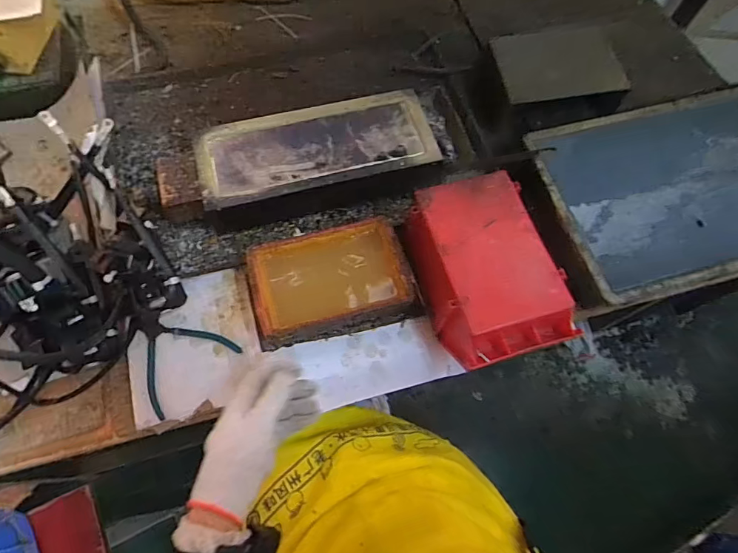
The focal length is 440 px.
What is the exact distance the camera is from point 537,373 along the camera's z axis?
1.58 metres

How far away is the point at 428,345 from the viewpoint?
0.63 meters

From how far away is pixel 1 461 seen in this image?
22.72 inches

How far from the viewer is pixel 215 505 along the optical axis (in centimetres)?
38.8

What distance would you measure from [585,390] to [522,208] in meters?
1.25

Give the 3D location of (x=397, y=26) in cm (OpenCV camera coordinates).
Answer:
(5.7, -51.1, 90.3)

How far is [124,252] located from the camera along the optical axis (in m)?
0.58

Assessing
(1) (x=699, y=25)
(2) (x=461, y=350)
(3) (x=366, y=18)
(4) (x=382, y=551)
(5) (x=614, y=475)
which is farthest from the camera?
(5) (x=614, y=475)

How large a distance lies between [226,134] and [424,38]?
1.558 feet

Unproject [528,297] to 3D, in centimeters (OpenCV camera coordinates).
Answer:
(20.0, 2.7, 55.7)

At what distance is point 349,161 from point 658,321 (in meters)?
1.55

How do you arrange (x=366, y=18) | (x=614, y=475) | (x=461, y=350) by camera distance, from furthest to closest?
(x=614, y=475) → (x=366, y=18) → (x=461, y=350)

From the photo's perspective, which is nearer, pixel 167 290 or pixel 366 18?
pixel 167 290

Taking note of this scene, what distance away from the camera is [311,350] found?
623 mm

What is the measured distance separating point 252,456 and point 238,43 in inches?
30.77

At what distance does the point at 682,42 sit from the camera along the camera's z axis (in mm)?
891

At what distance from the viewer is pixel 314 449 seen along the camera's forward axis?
57.6 cm

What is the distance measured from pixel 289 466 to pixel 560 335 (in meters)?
0.39

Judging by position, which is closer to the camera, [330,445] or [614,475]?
[330,445]

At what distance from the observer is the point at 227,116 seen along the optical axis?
782mm

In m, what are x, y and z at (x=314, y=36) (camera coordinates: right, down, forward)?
(-0.109, -0.476, 0.876)

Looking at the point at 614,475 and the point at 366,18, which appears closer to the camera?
the point at 366,18

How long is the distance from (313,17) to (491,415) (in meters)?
1.28
